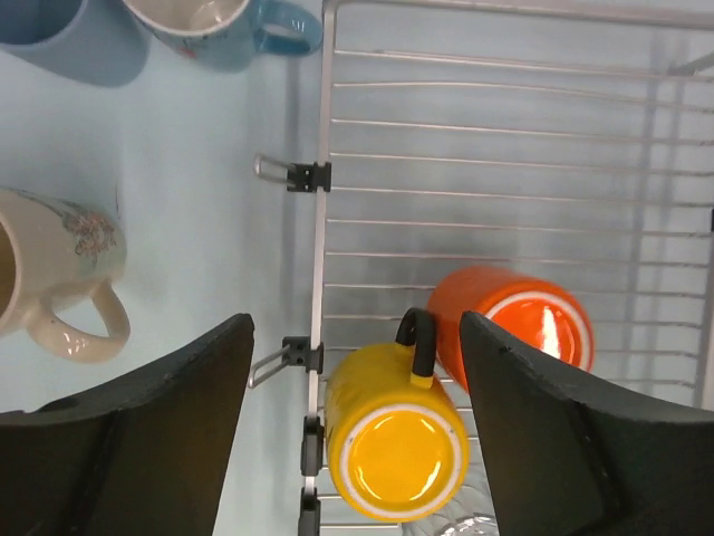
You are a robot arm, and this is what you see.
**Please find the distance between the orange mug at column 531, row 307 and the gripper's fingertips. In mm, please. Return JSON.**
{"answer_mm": 137}

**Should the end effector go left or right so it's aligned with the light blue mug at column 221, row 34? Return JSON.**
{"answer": "left"}

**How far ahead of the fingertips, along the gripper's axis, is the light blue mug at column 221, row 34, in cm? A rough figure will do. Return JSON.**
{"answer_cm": 18}

